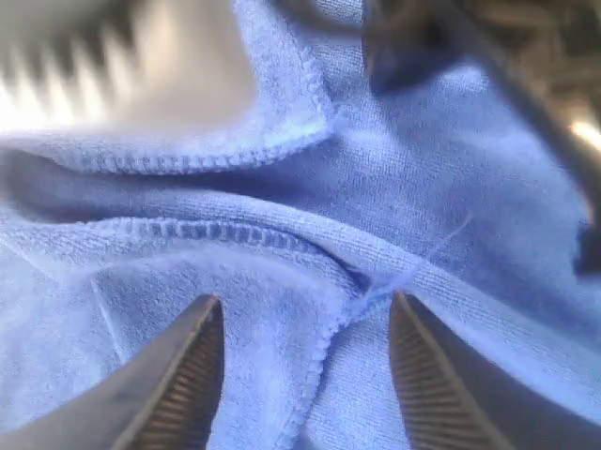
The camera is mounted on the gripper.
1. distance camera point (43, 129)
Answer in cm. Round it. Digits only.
16
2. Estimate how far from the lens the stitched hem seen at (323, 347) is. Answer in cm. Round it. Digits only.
17
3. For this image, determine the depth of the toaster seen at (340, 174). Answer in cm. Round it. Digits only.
no toaster visible
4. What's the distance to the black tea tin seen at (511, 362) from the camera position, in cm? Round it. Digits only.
not found
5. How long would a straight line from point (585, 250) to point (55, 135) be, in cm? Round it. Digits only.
19
